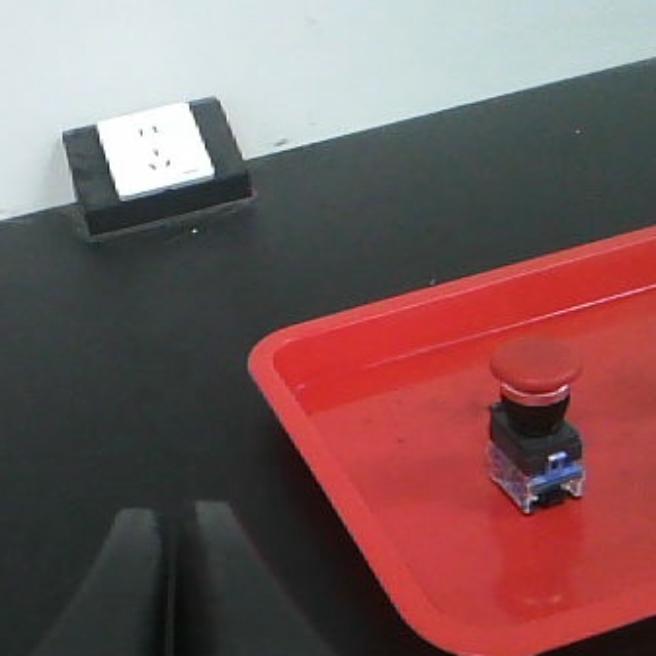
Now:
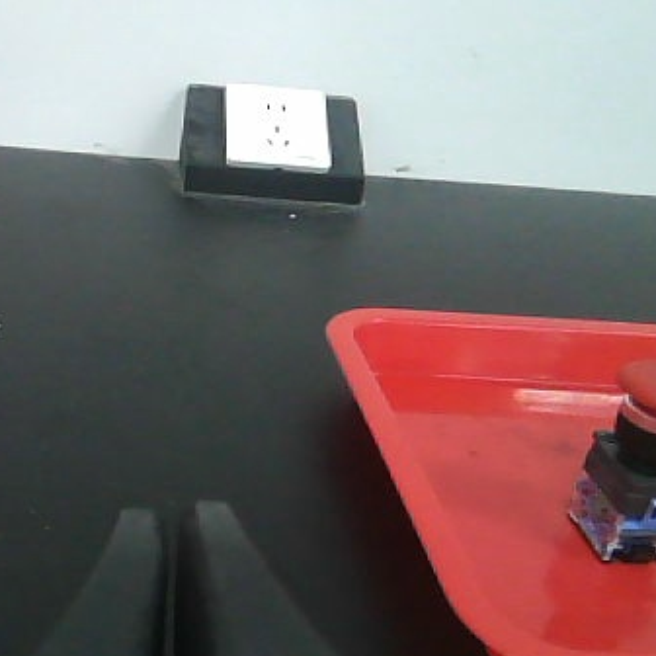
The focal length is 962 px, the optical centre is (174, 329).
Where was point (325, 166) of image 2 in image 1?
[209, 174]
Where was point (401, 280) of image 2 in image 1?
[305, 270]
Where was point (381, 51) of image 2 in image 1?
[227, 46]
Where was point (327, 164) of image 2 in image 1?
[210, 171]
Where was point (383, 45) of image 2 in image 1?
[227, 40]
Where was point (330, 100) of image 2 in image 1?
[195, 107]
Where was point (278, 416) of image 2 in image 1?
[228, 459]
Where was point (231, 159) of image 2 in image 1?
[123, 194]
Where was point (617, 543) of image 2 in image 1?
[533, 496]
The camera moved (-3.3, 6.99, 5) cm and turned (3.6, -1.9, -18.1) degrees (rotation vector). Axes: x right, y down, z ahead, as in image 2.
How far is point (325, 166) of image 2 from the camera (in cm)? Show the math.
In image 1: (209, 174)
Lens distortion: small
Without the rotation = (209, 174) rotated by (-3.6, 1.9, 18.1) degrees = (277, 258)
Parallax in y = 258 - 166 = 92 px
Pixels from centre = 258 - 329 = -71 px
Depth = (focal length × move down - pixels from centre × move ahead) / parallax = (962 × 6.99 - (-71) × 5) / 92 = (6724.38 - (-355)) / 92 = 7079.38 / 92 = 76.9 cm
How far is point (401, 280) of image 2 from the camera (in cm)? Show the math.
In image 1: (305, 270)
Lens distortion: small
Without the rotation = (305, 270) rotated by (-3.6, 1.9, 18.1) degrees = (340, 378)
Parallax in y = 378 - 280 = 98 px
Pixels from centre = 378 - 329 = 49 px
Depth = (focal length × move down - pixels from centre × move ahead) / parallax = (962 × 6.99 - 49 × 5) / 98 = (6724.38 - 245) / 98 = 6479.38 / 98 = 66.1 cm
